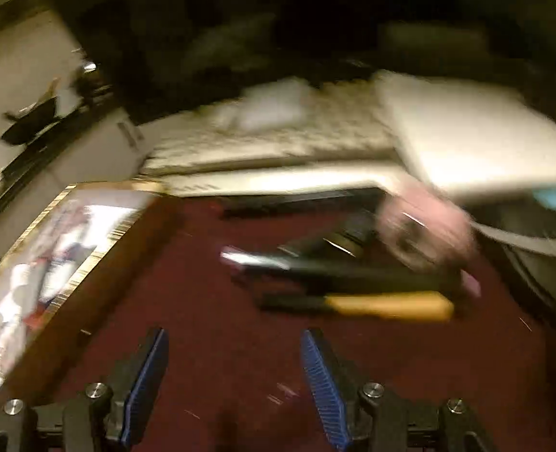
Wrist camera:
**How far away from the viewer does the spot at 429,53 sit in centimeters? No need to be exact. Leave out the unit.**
24

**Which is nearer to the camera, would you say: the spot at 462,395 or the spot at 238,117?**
spot at 462,395

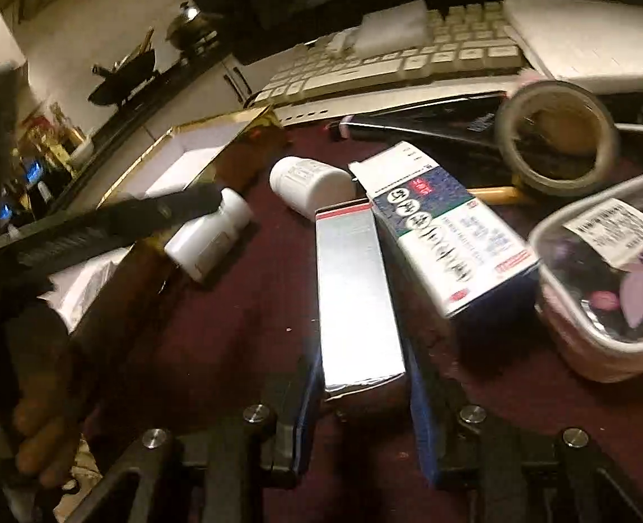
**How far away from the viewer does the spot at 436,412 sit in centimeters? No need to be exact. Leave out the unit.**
8

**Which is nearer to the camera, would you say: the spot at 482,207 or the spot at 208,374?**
spot at 482,207

